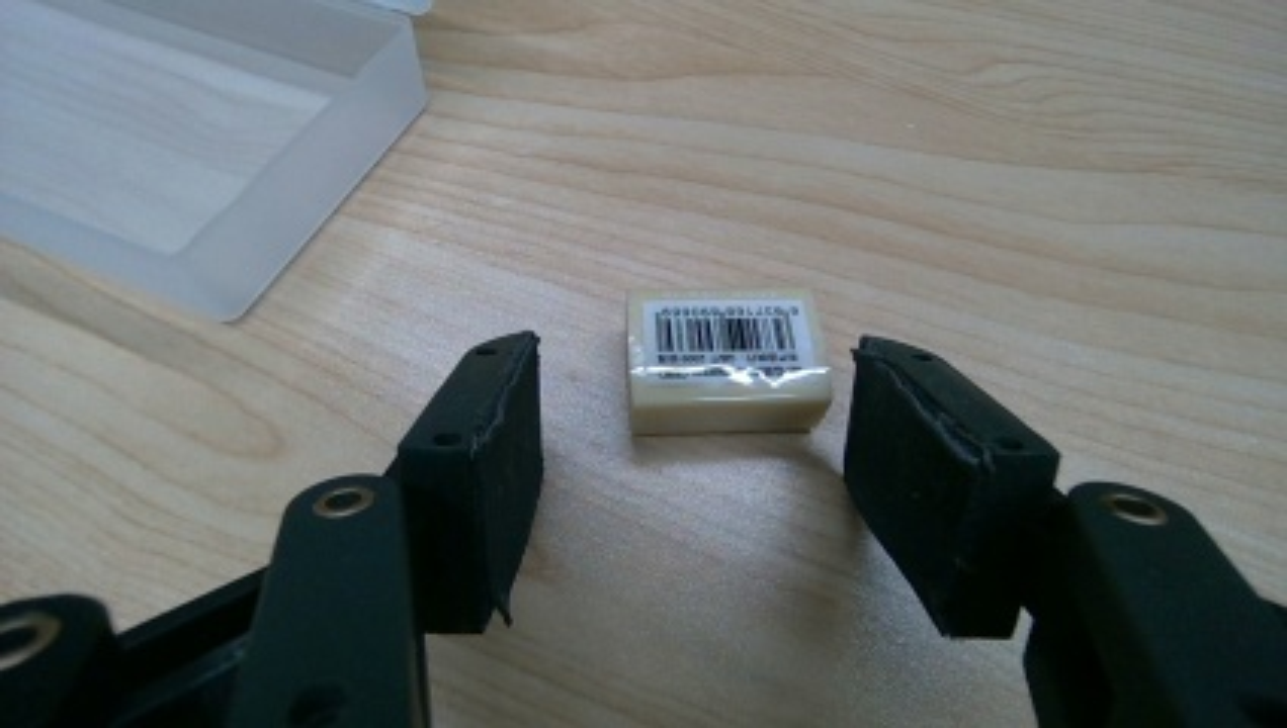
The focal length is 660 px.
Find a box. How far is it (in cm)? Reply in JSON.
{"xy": [229, 168], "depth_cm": 14.0}
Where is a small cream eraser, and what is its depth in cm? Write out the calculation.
Location: (730, 362)
Edge pixels: (630, 364), (824, 360)
Span in pixels = sqrt((824 - 630)^2 + (364 - 360)^2) = 194 px
Physical span ≈ 3.0 cm
Distance from the camera = focal length * physical span / span in pixels = 660 * 3.0 / 194 = 10.2 cm
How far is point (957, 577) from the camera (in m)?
0.070
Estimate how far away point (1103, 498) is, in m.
0.064
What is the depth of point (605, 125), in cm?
15.1
